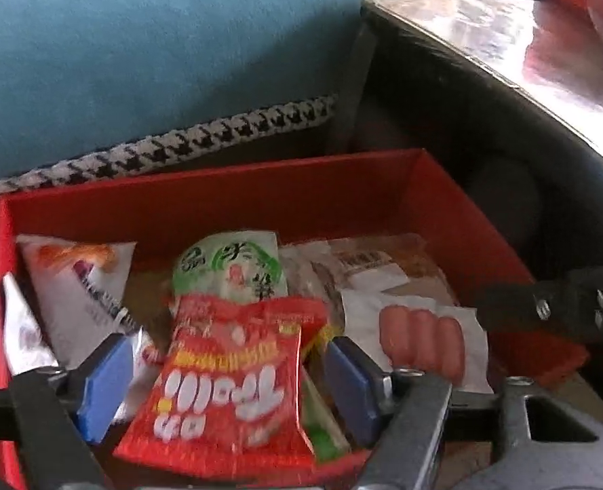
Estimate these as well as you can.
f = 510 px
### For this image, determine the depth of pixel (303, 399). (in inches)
Looks like 9.1 in.

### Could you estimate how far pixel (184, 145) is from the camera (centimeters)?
Close to 30.7 cm.

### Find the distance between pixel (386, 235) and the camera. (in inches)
The depth is 14.9 in.

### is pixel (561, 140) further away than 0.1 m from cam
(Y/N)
Y

